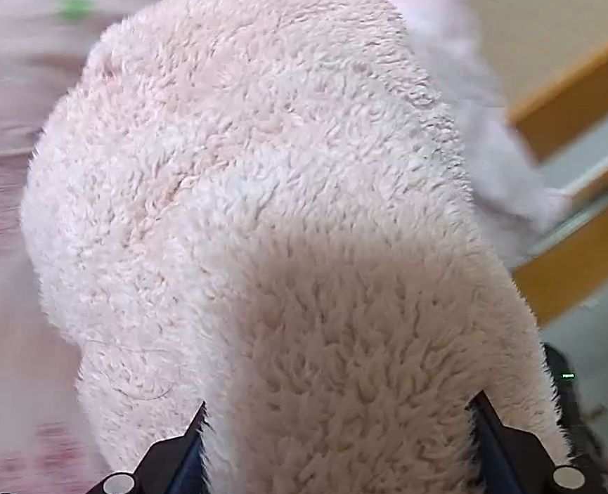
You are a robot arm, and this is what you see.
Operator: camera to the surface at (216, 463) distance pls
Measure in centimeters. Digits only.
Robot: 8
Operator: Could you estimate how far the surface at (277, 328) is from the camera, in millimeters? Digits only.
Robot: 91
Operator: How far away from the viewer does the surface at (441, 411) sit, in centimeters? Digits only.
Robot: 8
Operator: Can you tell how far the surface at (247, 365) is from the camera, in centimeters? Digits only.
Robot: 9
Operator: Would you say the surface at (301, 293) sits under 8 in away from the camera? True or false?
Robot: True.
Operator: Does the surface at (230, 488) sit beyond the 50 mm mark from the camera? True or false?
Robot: True.
